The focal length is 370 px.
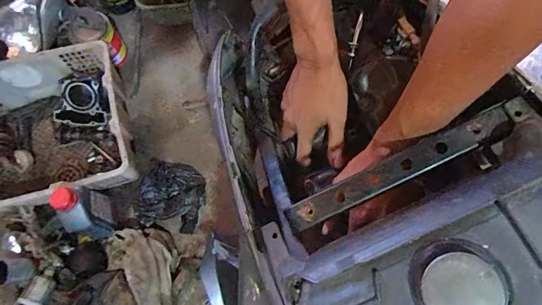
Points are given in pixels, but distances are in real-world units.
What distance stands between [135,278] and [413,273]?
27.65 inches

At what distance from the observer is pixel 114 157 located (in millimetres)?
1025

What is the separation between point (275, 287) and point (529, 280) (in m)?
0.212

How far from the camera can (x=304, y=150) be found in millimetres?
513

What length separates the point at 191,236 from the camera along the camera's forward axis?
94.3 centimetres

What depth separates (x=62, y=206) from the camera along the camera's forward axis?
30.47 inches

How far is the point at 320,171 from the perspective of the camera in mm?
513

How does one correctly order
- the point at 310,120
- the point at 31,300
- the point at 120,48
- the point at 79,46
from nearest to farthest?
the point at 310,120
the point at 31,300
the point at 79,46
the point at 120,48

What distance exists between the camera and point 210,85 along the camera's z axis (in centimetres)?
57.1

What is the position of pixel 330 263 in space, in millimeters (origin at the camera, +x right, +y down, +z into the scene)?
(52, 97, 325)

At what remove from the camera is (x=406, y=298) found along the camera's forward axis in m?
0.295

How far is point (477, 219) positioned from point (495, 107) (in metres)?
0.127

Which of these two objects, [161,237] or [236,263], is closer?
[236,263]

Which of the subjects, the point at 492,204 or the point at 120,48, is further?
the point at 120,48

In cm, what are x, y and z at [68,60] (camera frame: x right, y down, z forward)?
(-51.2, -23.3, 96.0)

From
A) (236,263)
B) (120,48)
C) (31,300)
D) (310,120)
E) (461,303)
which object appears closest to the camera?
(461,303)

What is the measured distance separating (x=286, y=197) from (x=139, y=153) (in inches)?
25.30

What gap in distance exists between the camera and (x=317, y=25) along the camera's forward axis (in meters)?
0.426

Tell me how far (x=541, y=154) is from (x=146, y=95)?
980mm

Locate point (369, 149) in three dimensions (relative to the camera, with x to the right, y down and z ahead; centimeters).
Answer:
(11.9, -0.3, 44.8)

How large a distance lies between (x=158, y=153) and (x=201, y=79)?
0.861 feet

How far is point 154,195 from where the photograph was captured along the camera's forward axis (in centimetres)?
94.7
